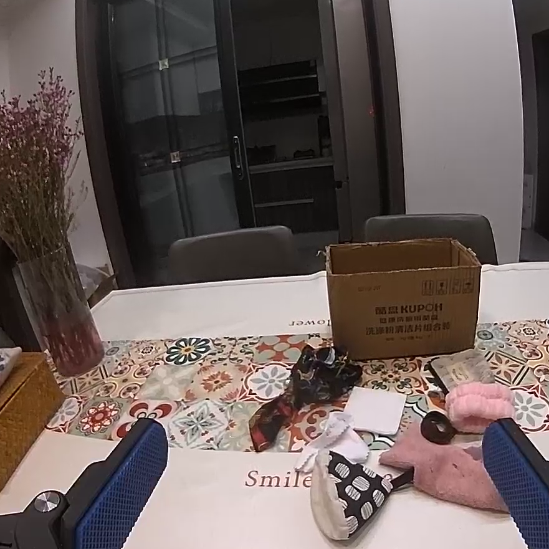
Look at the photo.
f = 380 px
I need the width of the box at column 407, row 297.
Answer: That'd be about 22.9 centimetres.
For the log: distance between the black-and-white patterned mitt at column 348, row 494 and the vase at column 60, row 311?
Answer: ~61.0 centimetres
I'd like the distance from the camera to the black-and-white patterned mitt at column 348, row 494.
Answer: The black-and-white patterned mitt at column 348, row 494 sits about 33.7 centimetres away.
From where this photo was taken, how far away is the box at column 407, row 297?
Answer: I'd estimate 55.6 centimetres.
